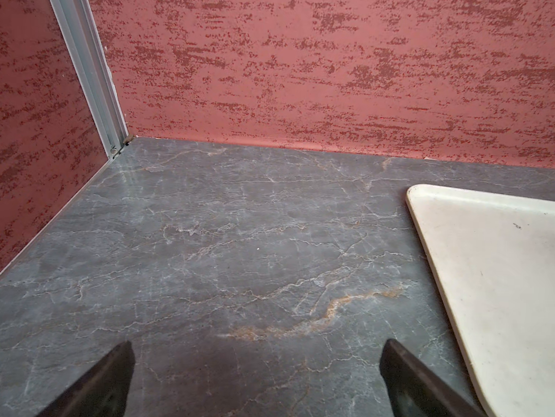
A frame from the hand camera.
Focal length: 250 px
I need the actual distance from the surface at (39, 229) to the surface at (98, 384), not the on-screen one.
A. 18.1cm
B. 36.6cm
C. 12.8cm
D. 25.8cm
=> B. 36.6cm
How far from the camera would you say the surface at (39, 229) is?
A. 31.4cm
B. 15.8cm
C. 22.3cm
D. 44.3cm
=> A. 31.4cm
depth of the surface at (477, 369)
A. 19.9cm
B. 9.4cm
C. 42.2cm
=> A. 19.9cm
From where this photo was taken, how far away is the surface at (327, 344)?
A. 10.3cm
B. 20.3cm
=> B. 20.3cm
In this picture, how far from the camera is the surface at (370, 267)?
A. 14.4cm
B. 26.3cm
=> B. 26.3cm
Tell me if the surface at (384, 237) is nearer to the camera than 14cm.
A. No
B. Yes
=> A. No
